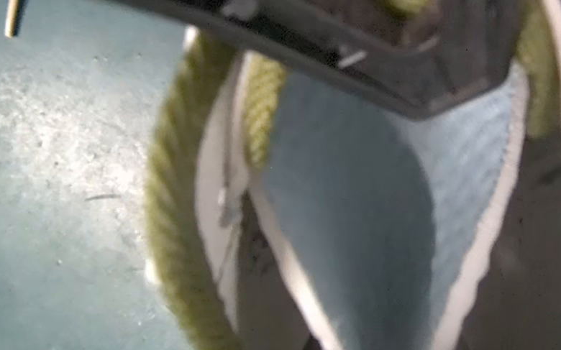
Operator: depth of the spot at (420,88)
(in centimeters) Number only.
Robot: 7.7
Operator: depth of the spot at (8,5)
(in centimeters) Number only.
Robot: 17.4
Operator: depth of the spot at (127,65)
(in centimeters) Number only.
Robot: 17.5
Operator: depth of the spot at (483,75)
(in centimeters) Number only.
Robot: 7.4
